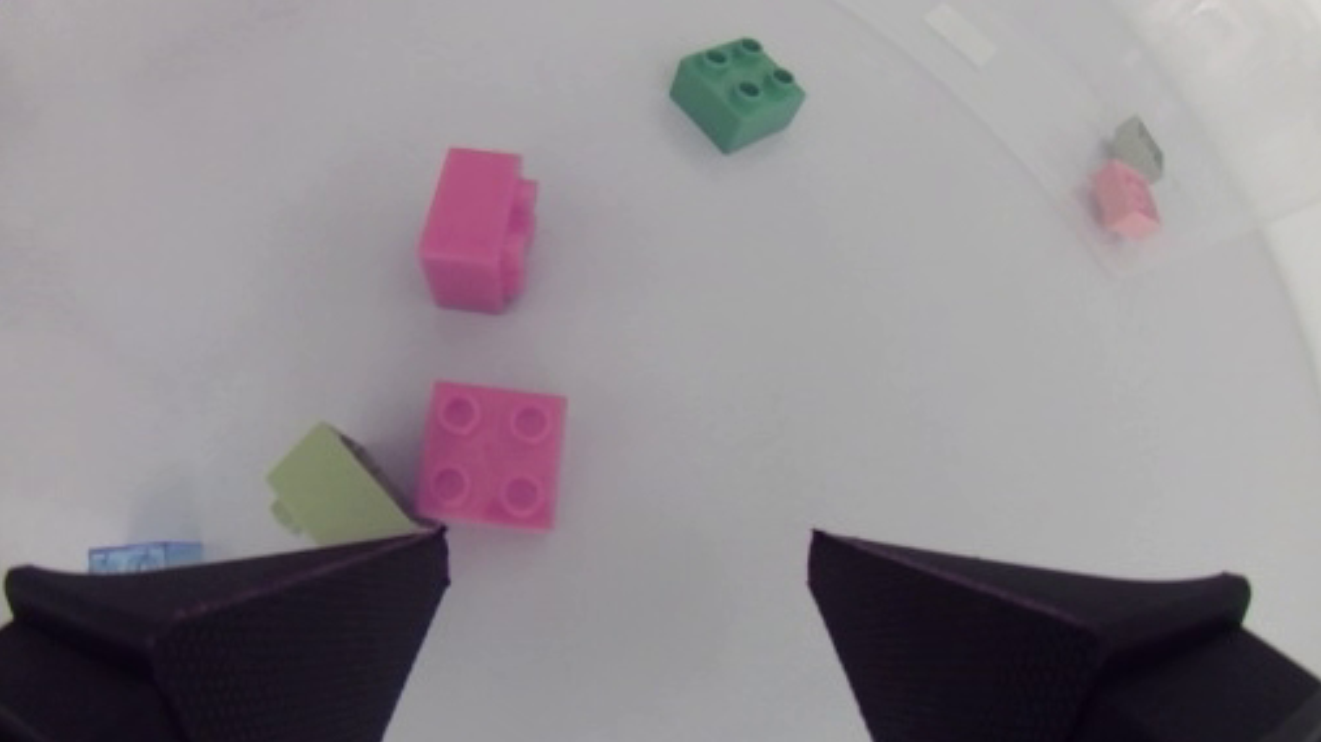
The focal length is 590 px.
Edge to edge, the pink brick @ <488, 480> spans 0.03 metres.
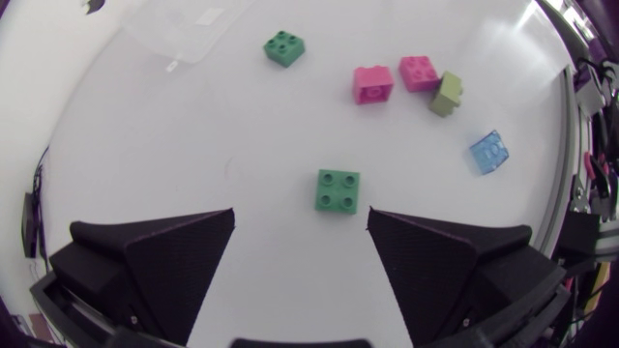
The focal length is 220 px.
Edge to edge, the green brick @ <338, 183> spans 0.03 metres.
